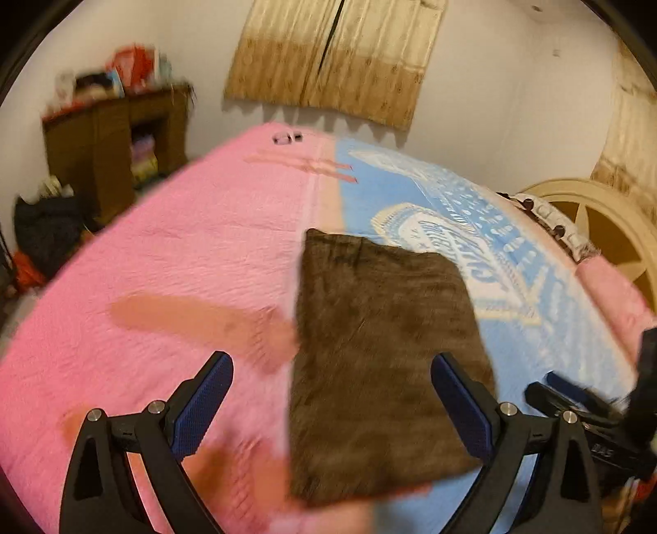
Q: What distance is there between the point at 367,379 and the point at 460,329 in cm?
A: 11.0 cm
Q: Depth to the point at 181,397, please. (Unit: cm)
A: 7.1 cm
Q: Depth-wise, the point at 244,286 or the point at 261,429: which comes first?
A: The point at 261,429
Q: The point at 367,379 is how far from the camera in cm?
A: 17.7 cm
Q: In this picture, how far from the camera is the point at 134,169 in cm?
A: 118.8 cm
